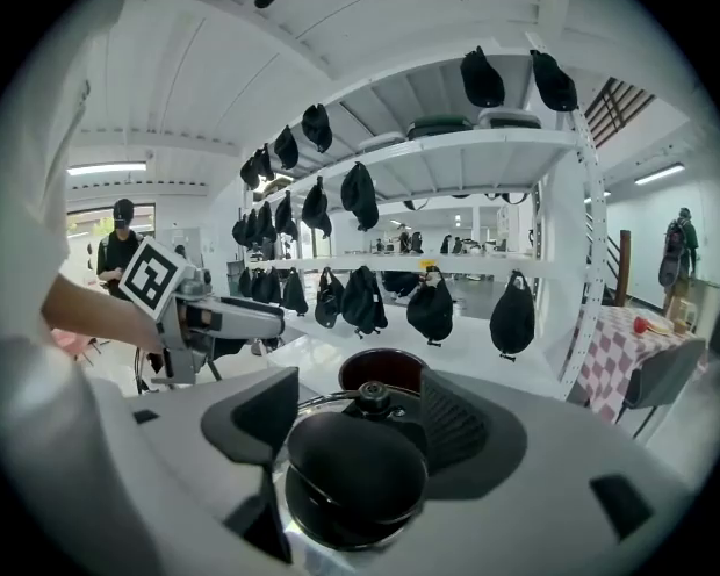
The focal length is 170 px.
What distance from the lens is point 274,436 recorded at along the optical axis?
2.45 inches

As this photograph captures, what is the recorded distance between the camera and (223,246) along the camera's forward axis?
343.6cm

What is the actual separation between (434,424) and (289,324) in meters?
1.057

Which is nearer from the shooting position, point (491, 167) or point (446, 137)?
point (446, 137)

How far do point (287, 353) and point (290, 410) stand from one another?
160.7 cm

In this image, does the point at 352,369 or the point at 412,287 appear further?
the point at 412,287

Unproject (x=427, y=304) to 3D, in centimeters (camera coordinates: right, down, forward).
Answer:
(21.9, 5.5, 54.2)

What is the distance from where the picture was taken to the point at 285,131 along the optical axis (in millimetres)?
738

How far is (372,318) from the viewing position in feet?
2.150

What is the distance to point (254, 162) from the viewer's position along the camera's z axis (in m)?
0.928

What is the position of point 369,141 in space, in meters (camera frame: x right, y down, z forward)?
(0.055, -0.787, 0.772)

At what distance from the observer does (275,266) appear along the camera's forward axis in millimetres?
1028

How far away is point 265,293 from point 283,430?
110.9 centimetres

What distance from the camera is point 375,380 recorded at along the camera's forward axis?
1.570ft

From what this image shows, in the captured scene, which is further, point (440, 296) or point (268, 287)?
point (268, 287)

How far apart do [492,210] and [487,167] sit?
5049mm

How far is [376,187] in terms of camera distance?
944 millimetres

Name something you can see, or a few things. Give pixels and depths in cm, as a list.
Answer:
- rounded black handle [374,397]: 15.7 cm
